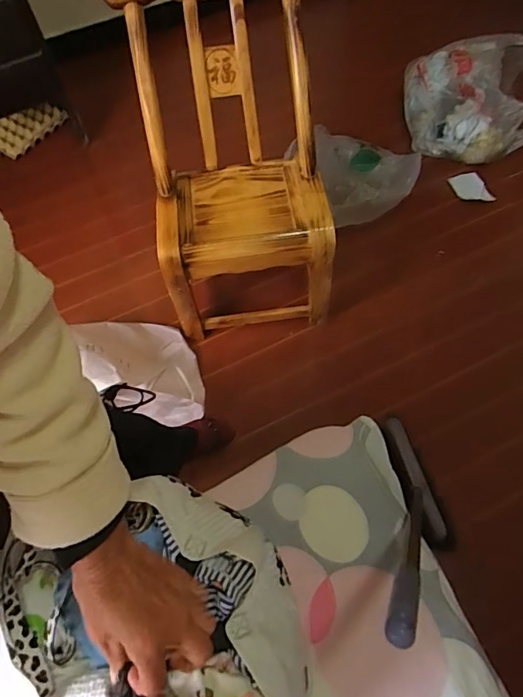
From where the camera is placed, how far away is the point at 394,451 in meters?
0.999

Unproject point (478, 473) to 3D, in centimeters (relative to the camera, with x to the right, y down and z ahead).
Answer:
(47.7, 27.2, 108.3)

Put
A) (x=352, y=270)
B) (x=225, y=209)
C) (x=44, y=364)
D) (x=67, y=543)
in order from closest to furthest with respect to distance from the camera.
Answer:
1. (x=44, y=364)
2. (x=67, y=543)
3. (x=225, y=209)
4. (x=352, y=270)

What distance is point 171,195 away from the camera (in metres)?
1.036

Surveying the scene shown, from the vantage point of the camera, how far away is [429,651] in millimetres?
610

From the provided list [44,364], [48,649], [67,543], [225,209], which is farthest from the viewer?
[225,209]

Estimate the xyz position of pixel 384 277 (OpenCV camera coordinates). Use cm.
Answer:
(34.1, -20.1, 131.9)

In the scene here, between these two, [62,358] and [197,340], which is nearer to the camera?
[62,358]

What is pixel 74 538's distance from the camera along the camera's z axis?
35.0 cm

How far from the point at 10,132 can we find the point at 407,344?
4.878 ft

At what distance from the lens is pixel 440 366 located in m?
1.174

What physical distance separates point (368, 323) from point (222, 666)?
943 millimetres

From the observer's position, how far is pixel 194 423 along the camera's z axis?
3.704 ft

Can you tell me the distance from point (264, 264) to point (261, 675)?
770mm

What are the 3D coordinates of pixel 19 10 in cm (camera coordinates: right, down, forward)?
(-64.2, -89.8, 117.3)

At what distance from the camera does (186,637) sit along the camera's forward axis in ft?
1.284

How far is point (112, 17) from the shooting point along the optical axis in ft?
4.987

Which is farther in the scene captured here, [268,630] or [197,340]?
[197,340]

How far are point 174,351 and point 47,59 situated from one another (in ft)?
3.121

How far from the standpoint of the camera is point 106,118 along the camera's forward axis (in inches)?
62.01

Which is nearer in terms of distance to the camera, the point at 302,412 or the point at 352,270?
the point at 302,412

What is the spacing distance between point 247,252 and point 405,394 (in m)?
0.510

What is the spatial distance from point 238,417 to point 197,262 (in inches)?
15.51
